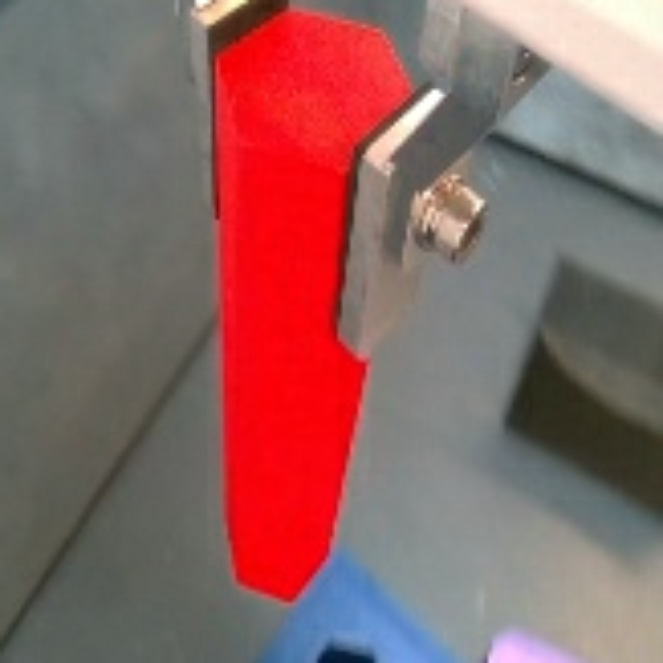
pixel x=355, y=384 z distance from camera	16.4 centimetres
pixel x=242, y=477 z distance from camera	19.0 centimetres
pixel x=119, y=103 z distance from camera	43.0 centimetres
